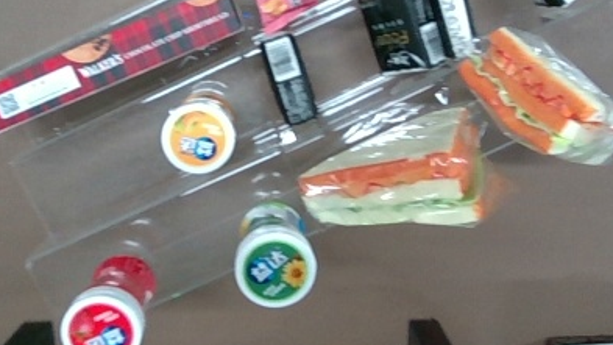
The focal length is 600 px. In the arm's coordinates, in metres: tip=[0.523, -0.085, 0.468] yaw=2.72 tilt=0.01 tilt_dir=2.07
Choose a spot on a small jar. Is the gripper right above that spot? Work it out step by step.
Small jar: pixel (103, 325)
Where the gripper would land: (264, 112)
Error right in the picture: about -0.111 m
Error up in the picture: about -0.119 m
Picture right, in the arm's axes = (cos(yaw), sin(yaw)) = (cos(2.72), sin(2.72)) = (-0.912, 0.409)
Picture up, in the arm's axes = (-sin(yaw), cos(yaw)) = (-0.409, -0.912)
Move = error right * picture right + error up * picture up = -0.111 * (-0.912, 0.409) + (-0.119) * (-0.409, -0.912) = (0.150, 0.063) m
Goal = tip + move = (0.523, -0.085) + (0.150, 0.063) = (0.673, -0.022) m
Distance to move = sqrt(0.150^2 + 0.063^2) = 0.163 m
Lined up (within 0.02 m)? 0.163 >= 0.02, so no
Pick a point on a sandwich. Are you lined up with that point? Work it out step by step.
Sandwich: pixel (540, 99)
Where the gripper would land: (264, 112)
Error right in the picture: about 0.187 m
Error up in the picture: about 0.029 m
Picture right, in the arm's axes = (cos(yaw), sin(yaw)) = (cos(2.72), sin(2.72)) = (-0.912, 0.409)
Picture up, in the arm's axes = (-sin(yaw), cos(yaw)) = (-0.409, -0.912)
Move = error right * picture right + error up * picture up = 0.187 * (-0.912, 0.409) + 0.029 * (-0.409, -0.912) = (-0.182, 0.050) m
Goal = tip + move = (0.523, -0.085) + (-0.182, 0.050) = (0.341, -0.035) m
Distance to move = sqrt((-0.182)^2 + 0.050^2) = 0.189 m
Lined up (within 0.02 m)? 0.189 >= 0.02, so no
